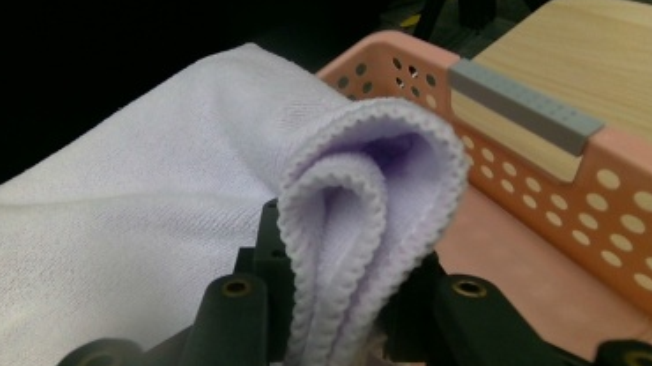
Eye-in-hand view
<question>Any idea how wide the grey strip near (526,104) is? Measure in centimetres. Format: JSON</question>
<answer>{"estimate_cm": 1.7}</answer>
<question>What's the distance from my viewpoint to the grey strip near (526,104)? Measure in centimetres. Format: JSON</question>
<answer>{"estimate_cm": 17.4}</answer>
